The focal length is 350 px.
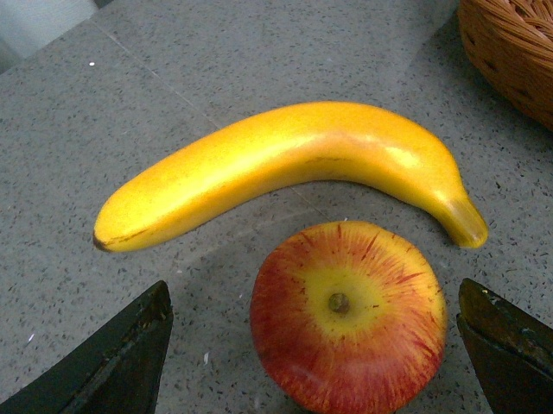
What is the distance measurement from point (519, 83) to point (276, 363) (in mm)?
184

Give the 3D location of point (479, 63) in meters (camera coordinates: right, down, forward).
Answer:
(0.119, -0.087, 0.200)

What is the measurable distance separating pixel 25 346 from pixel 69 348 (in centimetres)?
2.4

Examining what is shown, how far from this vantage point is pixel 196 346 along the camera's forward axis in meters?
0.17

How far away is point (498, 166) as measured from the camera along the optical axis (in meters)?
0.19

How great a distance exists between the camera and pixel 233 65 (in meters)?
0.24

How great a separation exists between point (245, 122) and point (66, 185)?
125 mm

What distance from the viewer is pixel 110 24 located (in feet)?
0.91

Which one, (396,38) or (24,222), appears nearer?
(24,222)

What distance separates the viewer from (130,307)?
8.3cm

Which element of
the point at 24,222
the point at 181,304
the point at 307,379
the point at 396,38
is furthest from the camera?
the point at 396,38

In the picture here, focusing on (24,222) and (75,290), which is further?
(24,222)

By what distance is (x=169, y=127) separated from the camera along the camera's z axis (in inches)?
8.85

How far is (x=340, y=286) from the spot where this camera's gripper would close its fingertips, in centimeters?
1.4

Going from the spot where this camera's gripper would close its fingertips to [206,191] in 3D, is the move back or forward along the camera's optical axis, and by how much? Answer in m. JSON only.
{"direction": "forward", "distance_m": 0.064}

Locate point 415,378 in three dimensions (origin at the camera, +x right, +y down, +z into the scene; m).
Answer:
(0.040, 0.048, 0.099)

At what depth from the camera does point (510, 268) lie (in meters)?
0.17

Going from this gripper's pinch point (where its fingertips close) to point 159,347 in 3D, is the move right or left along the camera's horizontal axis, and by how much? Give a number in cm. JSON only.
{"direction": "left", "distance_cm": 3.9}

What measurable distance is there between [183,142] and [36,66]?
152mm

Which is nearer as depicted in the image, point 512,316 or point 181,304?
point 512,316

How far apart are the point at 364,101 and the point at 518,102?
8.5 cm

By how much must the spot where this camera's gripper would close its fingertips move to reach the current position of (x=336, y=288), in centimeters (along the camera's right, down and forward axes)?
(1.0, 0.3, 0.7)

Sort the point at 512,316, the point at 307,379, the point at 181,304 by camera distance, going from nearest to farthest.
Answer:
the point at 512,316
the point at 307,379
the point at 181,304

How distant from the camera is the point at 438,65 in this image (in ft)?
0.74

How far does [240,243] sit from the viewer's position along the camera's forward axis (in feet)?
0.61

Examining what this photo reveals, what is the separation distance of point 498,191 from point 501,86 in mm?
61

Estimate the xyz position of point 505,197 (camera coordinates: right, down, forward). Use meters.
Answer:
(0.122, -0.007, 0.182)
